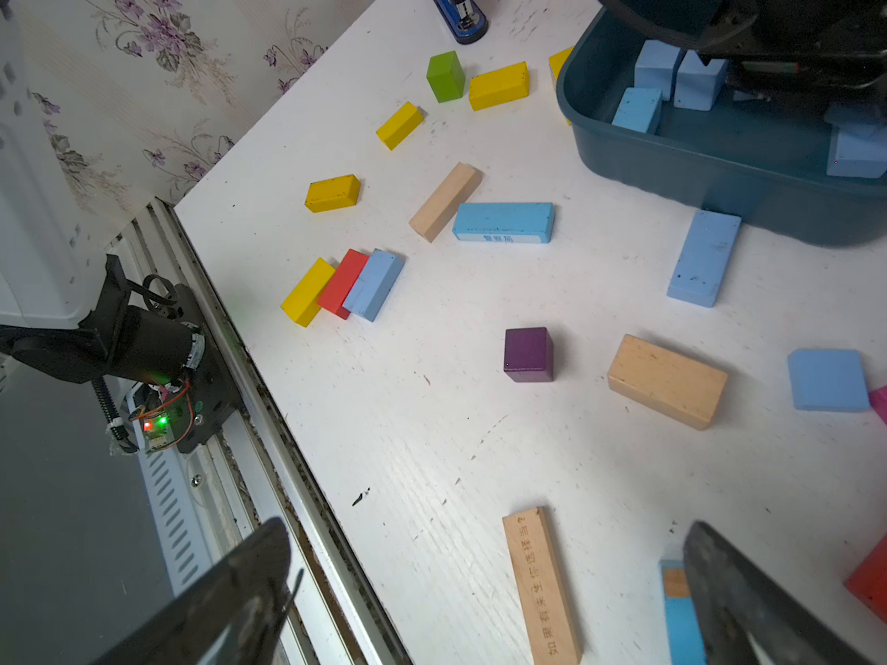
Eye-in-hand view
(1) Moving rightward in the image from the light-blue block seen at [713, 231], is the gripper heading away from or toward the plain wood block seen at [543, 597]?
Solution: away from
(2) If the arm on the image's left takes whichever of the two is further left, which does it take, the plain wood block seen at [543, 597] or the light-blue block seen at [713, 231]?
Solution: the plain wood block
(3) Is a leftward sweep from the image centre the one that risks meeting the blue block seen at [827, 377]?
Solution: no
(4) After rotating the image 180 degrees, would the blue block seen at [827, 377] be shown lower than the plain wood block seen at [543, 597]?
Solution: yes
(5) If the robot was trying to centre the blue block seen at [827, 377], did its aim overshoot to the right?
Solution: no
